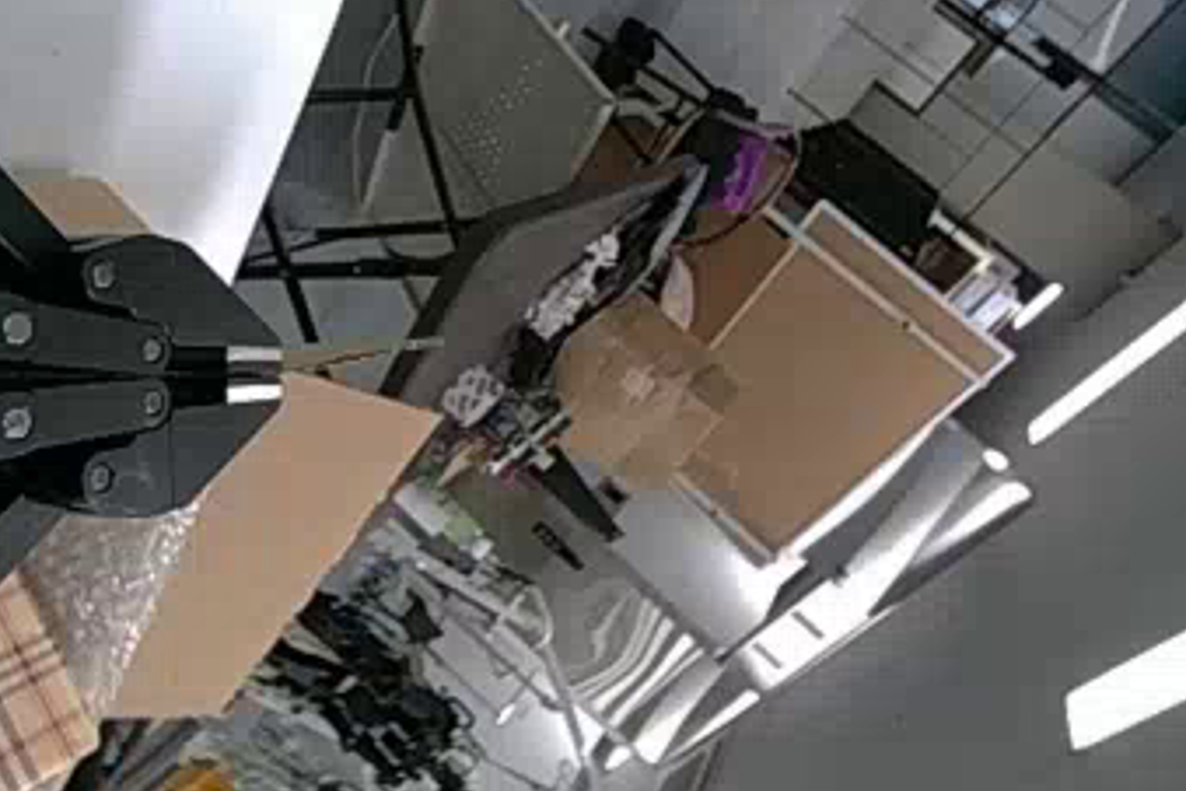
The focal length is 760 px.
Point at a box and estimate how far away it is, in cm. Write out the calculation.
Location: (648, 390)
Opposite edges: (580, 456), (685, 333)
Size in pixels = √((685 − 580)² + (456 − 333)²) = 162 px
Physical size ≈ 32.9 cm
Depth = focal length × physical size ÷ size in pixels = 760 × 32.9 ÷ 162 = 154.3 cm
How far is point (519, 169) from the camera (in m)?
1.305
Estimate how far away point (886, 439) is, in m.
2.877
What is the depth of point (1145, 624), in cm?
262.8
